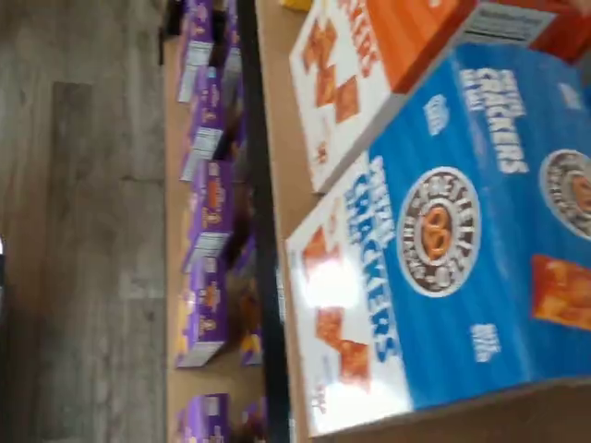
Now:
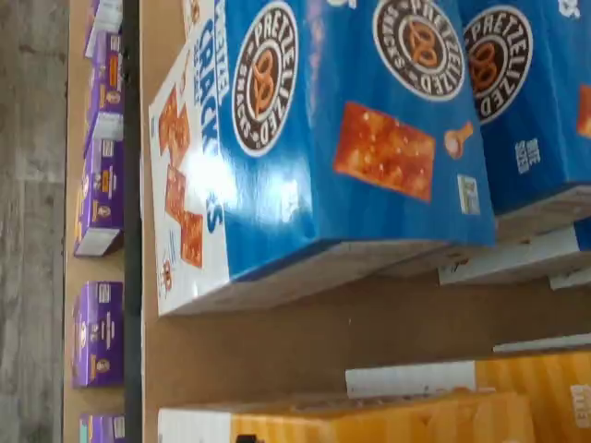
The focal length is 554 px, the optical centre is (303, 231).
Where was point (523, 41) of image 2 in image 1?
out of view
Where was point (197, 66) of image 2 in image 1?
[350, 212]
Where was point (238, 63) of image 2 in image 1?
[403, 214]
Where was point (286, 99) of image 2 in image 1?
[468, 250]
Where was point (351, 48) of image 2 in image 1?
[527, 207]
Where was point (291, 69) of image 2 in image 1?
[470, 225]
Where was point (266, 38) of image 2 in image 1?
[435, 196]
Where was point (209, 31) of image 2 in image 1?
[363, 184]
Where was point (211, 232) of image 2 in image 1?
[381, 361]
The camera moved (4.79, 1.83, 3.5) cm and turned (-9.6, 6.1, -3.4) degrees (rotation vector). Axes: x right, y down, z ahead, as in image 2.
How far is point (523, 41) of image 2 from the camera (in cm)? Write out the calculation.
Same point in image 1: out of view, so can't triangulate
Estimated depth: about 24.9 cm
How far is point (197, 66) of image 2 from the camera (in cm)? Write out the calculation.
Same point in image 1: (350, 212)
Lens distortion: small
Corrected for the turn = (350, 212) rotated by (9.6, -6.1, 3.4) degrees = (295, 119)
Disparity in x = 295 - 197 = 98 px
Pixels from centre = 295 - 303 = -8 px
Depth = (focal length * move right - pixels from centre * move ahead) / disparity = (554 * 4.79 - (-8) * 3.5) / 98 = (2653.66 - (-28)) / 98 = 2681.66 / 98 = 27.4 cm
